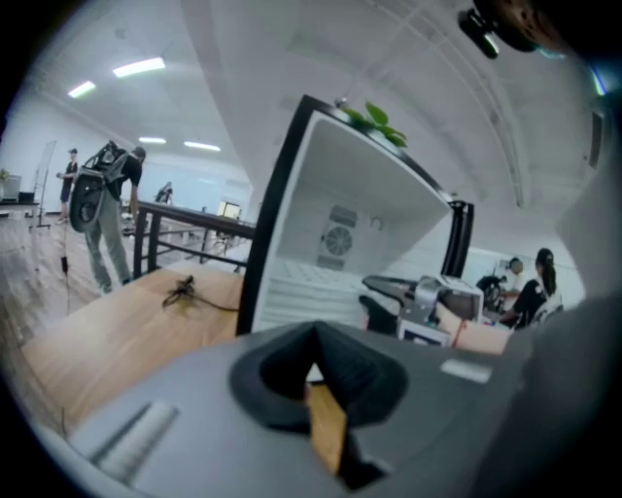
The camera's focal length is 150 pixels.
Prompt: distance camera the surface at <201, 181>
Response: 139.9 inches

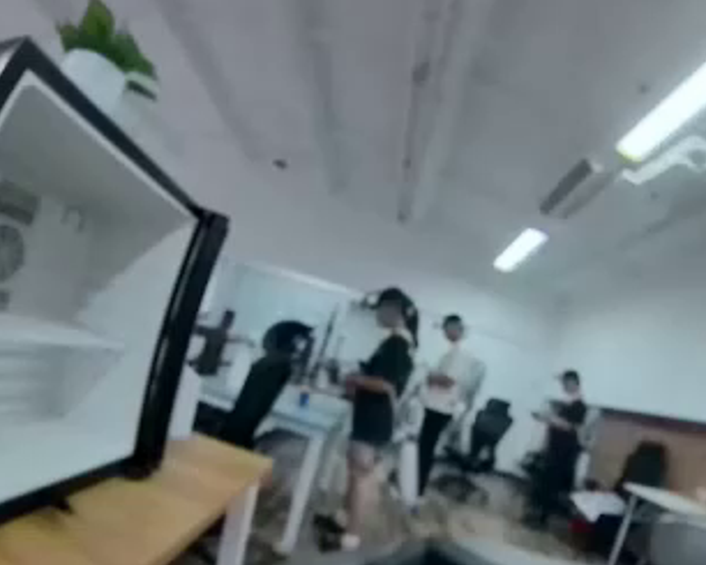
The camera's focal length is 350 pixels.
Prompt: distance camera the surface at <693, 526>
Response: 2.4 inches

